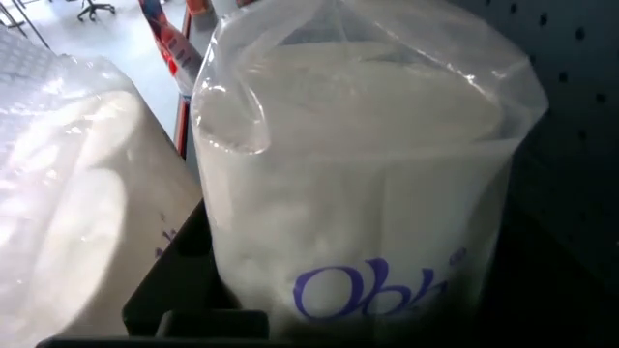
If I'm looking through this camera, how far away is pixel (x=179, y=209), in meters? 0.166m
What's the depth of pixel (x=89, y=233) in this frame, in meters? 0.117m
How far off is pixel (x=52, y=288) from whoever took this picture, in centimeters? 10.3cm
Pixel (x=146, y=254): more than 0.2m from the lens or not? no
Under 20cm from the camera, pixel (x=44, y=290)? yes
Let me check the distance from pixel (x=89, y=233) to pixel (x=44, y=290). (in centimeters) 2.2cm
